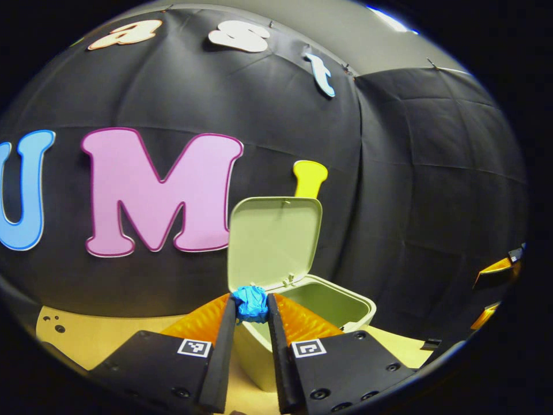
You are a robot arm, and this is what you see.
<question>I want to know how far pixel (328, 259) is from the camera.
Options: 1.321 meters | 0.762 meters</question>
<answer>0.762 meters</answer>
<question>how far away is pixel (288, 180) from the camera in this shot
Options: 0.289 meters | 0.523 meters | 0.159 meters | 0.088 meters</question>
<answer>0.523 meters</answer>
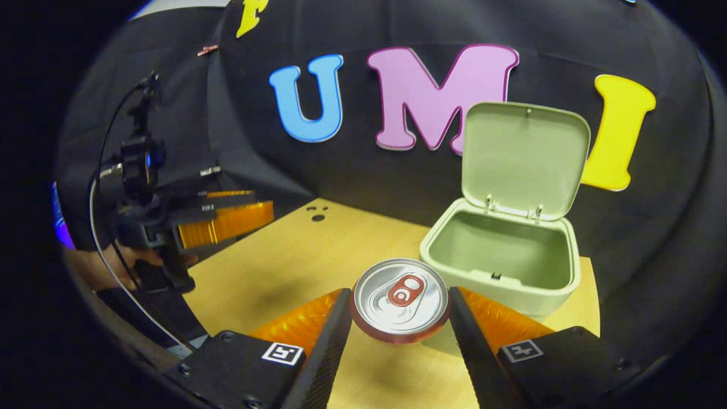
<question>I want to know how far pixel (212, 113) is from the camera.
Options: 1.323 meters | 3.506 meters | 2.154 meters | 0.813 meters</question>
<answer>0.813 meters</answer>
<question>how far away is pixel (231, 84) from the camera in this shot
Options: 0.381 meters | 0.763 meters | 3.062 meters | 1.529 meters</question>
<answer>0.763 meters</answer>
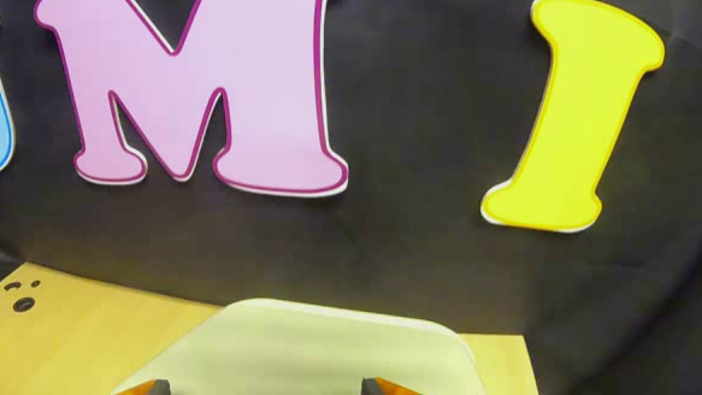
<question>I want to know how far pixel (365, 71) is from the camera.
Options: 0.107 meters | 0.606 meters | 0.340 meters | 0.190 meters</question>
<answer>0.340 meters</answer>
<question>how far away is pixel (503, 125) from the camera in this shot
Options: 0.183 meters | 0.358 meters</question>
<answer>0.358 meters</answer>
